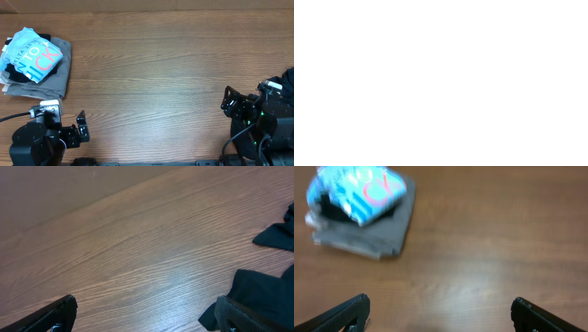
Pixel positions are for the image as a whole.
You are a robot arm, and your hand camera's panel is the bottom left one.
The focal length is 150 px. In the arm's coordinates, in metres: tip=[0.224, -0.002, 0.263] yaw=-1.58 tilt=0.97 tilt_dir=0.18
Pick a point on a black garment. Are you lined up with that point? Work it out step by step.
Black garment: pixel (262, 292)
Where the gripper would land, going straight down: (178, 324)
Offset right in the image ≈ 0.178 m
Offset up in the image ≈ 0.058 m
Image right, in the arm's axes = (cos(yaw), sin(yaw)) = (cos(-1.58), sin(-1.58)) = (-0.009, -1.000)
Image up, in the arm's axes = (-sin(yaw), cos(yaw)) = (1.000, -0.009)
Move = offset right × image right + offset up × image up = 0.178 × (-0.009, -1.000) + 0.058 × (1.000, -0.009) = (0.056, -0.179) m
New position = tip + move = (0.224, -0.002) + (0.056, -0.179) = (0.280, -0.181) m
Distance to move = √(0.056² + (-0.179)²) = 0.188 m
Lined up (within 0.02 m)? 0.188 ≥ 0.02, so no
